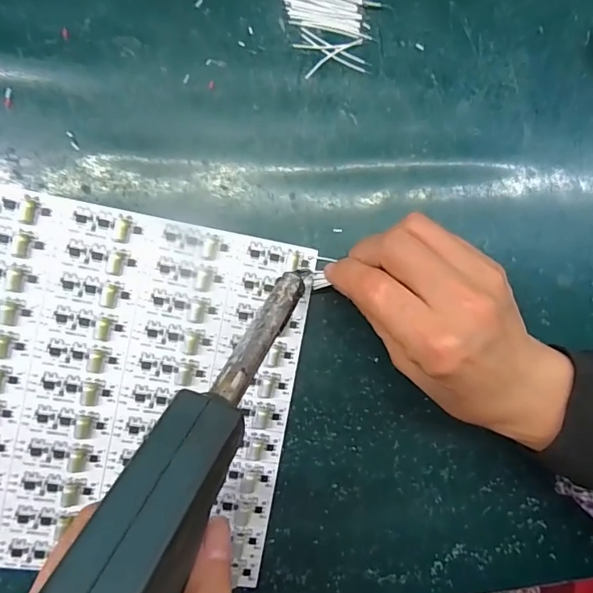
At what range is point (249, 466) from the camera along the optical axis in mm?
271

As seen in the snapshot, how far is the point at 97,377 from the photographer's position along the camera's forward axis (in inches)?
10.40

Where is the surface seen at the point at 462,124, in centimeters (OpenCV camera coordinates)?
(10.3, -10.6, 27.8)

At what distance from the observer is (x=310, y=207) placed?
10.75 inches

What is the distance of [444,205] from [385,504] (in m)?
0.185

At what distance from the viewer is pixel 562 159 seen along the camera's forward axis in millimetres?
283

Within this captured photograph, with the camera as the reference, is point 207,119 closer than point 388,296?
No

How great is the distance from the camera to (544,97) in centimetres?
28.3

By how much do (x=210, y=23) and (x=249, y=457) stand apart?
24.6 cm

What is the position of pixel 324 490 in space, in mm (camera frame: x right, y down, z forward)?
(17, 115, 275)

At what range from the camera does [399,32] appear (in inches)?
10.80

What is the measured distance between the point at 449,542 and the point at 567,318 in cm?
15.9

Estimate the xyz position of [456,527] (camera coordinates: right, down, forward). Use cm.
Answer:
(10.0, 14.3, 28.0)

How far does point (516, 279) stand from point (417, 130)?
0.112 metres

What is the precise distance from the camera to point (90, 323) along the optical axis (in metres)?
0.264

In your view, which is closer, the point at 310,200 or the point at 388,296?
the point at 388,296

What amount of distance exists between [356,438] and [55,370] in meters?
0.171

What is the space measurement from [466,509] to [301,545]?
104 mm

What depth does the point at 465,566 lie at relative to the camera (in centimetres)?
28.0

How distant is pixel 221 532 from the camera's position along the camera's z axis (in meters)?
0.203
